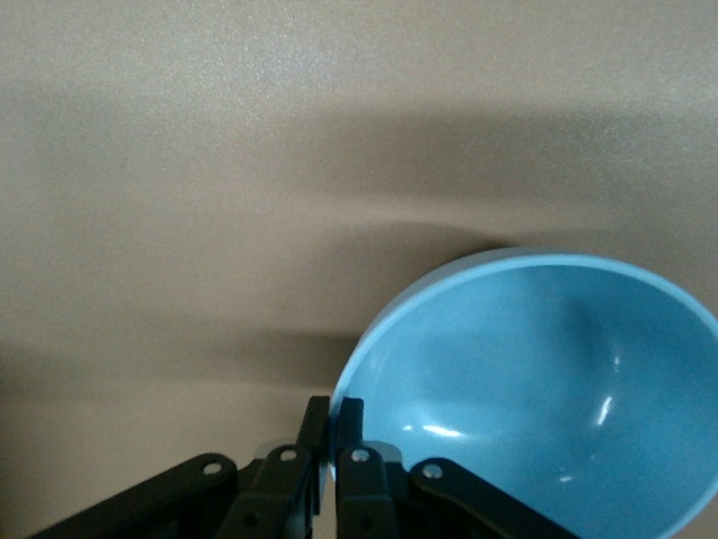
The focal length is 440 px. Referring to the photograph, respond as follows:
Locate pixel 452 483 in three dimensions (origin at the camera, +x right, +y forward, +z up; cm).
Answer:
(2.2, 10.5, -5.1)

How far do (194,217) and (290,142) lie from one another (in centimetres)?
5.1

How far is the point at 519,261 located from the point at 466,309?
5.6cm

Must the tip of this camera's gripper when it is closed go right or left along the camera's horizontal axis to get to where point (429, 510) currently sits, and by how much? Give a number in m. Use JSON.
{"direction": "right", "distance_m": 0.027}

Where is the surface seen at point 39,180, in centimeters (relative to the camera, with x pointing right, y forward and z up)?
(-13.3, 17.7, 3.9)

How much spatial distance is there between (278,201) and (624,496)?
172mm

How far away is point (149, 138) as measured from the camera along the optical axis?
6.67 inches

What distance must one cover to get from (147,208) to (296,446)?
11.8 cm

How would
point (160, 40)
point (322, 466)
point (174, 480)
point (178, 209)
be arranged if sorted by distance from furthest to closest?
point (178, 209) → point (160, 40) → point (322, 466) → point (174, 480)

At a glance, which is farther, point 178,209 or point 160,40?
point 178,209

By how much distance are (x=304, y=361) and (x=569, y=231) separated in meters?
0.127

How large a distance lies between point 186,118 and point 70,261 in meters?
0.085

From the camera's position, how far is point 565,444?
180 millimetres

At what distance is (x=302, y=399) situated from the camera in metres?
0.208

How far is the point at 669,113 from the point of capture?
6.20 inches

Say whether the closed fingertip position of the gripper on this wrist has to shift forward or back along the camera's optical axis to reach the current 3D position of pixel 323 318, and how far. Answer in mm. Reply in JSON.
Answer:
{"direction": "forward", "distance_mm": 29}

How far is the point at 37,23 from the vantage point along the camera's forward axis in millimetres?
157

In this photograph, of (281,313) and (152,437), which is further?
(152,437)

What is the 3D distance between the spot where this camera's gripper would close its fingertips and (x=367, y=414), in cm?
1.7

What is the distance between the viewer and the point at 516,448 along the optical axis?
18.6 cm

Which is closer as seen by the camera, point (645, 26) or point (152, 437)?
point (645, 26)

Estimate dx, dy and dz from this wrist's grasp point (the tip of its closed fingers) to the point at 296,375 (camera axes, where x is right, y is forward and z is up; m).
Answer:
(-0.021, 0.040, 0.015)

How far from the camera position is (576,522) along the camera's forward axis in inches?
6.35

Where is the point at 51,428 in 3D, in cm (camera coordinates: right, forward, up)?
(-16.1, 22.3, -8.0)

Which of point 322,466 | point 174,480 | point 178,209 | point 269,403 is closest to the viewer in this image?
point 174,480

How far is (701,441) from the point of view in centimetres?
14.6

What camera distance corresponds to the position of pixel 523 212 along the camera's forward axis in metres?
0.172
